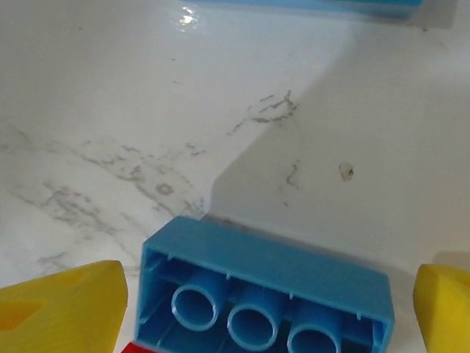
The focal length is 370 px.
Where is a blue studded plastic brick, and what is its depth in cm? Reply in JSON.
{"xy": [228, 295], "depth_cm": 9.5}
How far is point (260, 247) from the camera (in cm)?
10.3
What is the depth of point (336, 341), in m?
0.086
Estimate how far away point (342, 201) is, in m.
0.103
